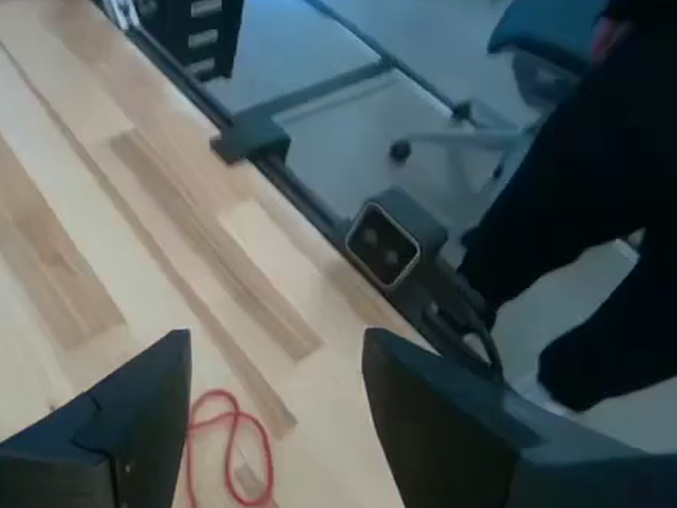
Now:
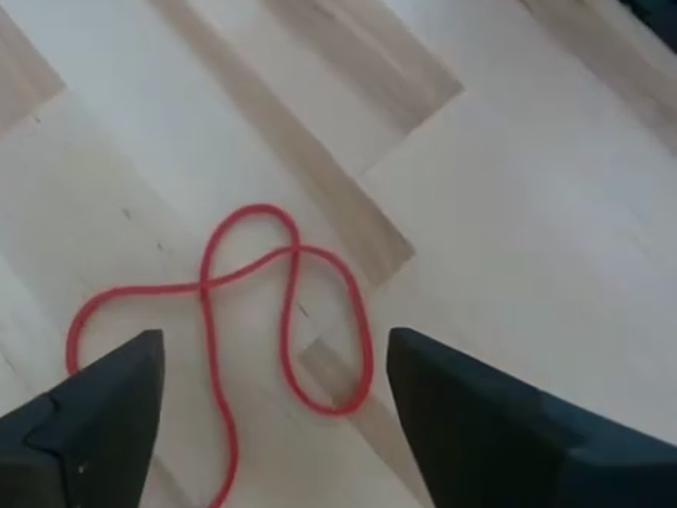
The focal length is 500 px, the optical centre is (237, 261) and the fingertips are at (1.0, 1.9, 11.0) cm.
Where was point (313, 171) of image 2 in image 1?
[247, 376]
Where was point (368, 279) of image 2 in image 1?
[273, 435]
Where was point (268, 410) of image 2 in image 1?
[215, 501]
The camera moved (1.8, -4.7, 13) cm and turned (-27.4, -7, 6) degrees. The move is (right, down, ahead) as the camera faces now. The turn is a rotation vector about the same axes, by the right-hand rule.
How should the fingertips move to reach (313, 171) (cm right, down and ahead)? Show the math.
Same point in image 1: (247, 376)
Lens distortion: small
Corrected for the turn = (247, 376) rotated by (27.4, 7, -6) degrees = (309, 127)
Disparity in y = 127 - 171 = -44 px
Pixels from centre = 127 - 261 = -134 px
Depth = (focal length * move down - pixels from centre * move ahead) / disparity = (500 * (-4.7) - (-134) * 13) / (-44) = (-2350 - (-1742)) / (-44) = -608 / (-44) = 13.8 cm
Right of the camera = (x - centre x) * depth / focal length = (313 - 237) * 13.8 / 500 = 2.1 cm
Down from the camera = (y - centre y) * depth / focal length = (171 - 261) * 13.8 / 500 = -2.5 cm
Offset = (right, down, depth) - fingertips = (2.1, -2.5, 13.8) - (1.0, 1.9, 11.0) = (1.1, -4.4, 2.8) cm
Between the fingers? no
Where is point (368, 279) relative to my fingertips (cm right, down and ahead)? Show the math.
Same point in image 1: (273, 435)
Lens distortion: small
Corrected for the turn = (273, 435) rotated by (27.4, 7, -6) degrees = (338, 182)
Disparity in y = 182 - 279 = -97 px
Pixels from centre = 182 - 261 = -79 px
Depth = (focal length * move down - pixels from centre * move ahead) / disparity = (500 * (-4.7) - (-79) * 13) / (-97) = (-2350 - (-1027)) / (-97) = -1323 / (-97) = 13.6 cm
Right of the camera = (x - centre x) * depth / focal length = (368 - 237) * 13.6 / 500 = 3.6 cm
Down from the camera = (y - centre y) * depth / focal length = (279 - 261) * 13.6 / 500 = 0.5 cm
Offset = (right, down, depth) - fingertips = (3.6, 0.5, 13.6) - (1.0, 1.9, 11.0) = (2.6, -1.4, 2.6) cm
Between the fingers? no
